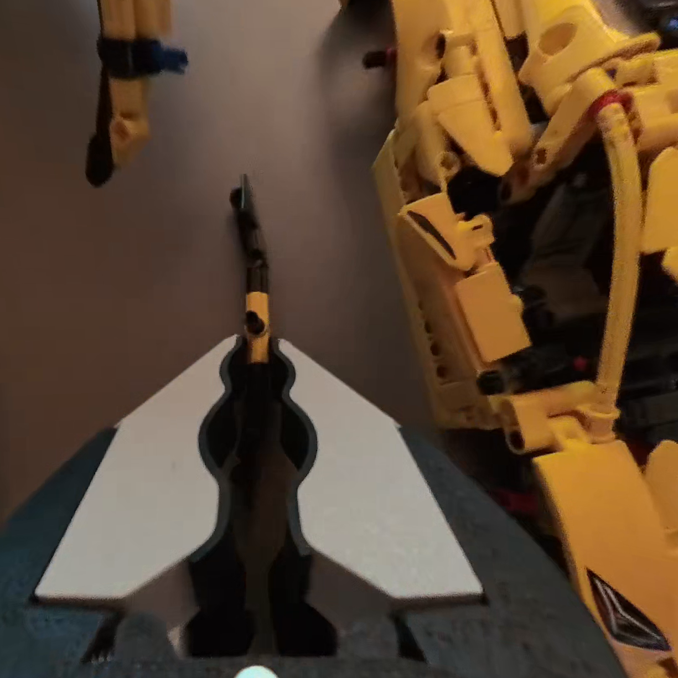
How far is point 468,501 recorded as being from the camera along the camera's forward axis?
0.263ft

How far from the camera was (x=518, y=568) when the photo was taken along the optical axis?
69 mm

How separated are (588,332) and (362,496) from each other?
0.092 meters

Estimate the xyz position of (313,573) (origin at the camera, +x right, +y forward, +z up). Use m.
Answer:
(-0.004, 0.067, -0.037)

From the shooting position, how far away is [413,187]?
165mm

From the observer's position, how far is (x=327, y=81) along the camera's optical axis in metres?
0.187

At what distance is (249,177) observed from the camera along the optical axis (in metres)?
0.170

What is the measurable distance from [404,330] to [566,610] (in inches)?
4.46

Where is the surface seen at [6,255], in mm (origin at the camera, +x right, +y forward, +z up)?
(-116, 141, 28)

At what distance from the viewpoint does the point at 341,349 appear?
16.2 cm

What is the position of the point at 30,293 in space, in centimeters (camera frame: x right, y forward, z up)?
(-10.7, 14.0, 1.5)

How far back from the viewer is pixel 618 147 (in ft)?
0.389

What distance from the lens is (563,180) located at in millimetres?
144

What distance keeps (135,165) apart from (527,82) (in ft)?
0.411

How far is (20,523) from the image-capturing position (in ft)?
0.206
